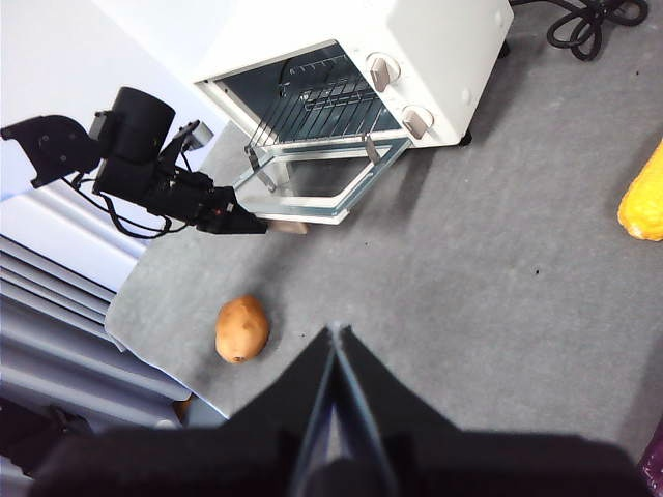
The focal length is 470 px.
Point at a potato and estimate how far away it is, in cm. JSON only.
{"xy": [242, 329], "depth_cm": 56.3}
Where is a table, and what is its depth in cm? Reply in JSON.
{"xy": [497, 289], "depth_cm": 44.6}
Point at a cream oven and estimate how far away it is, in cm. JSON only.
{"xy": [415, 40], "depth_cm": 45.8}
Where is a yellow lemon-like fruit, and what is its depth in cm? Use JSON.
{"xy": [641, 196], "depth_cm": 36.7}
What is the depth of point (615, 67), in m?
0.496
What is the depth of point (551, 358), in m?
0.386
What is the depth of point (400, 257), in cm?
53.9
